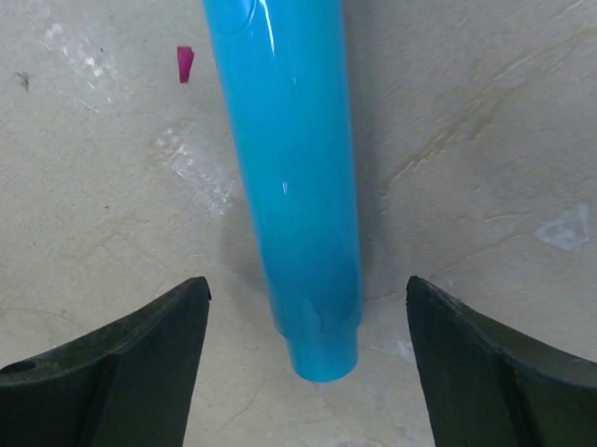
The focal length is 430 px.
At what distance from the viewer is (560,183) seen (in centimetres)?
13.5

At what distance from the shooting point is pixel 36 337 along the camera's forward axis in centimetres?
19.6

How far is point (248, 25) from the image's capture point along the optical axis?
9.9 centimetres

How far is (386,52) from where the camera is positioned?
0.126 m

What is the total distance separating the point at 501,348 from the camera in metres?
0.085

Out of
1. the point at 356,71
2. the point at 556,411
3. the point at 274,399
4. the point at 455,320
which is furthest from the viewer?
the point at 274,399

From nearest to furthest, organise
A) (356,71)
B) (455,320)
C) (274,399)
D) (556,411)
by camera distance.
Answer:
1. (556,411)
2. (455,320)
3. (356,71)
4. (274,399)

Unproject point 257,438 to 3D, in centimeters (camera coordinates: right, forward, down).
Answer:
(-1.9, 20.4, 10.3)

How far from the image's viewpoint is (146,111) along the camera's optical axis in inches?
5.67

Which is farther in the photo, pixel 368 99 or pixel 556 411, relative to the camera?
pixel 368 99

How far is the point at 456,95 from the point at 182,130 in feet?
0.287

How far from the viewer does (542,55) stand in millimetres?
120

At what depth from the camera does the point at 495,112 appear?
5.06 inches

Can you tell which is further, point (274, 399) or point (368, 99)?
point (274, 399)

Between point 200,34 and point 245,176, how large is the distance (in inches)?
1.86

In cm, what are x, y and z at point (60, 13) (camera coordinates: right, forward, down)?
(-7.3, 13.5, -6.4)

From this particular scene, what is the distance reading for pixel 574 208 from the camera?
13.7cm

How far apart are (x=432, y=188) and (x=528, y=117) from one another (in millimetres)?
35

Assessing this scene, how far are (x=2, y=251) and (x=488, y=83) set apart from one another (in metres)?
0.191

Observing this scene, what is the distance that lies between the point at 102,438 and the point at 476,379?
7.4cm

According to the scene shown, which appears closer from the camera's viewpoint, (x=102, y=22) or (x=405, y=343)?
(x=102, y=22)

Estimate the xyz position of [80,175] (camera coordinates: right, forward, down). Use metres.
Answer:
(-0.078, 0.158, -0.017)
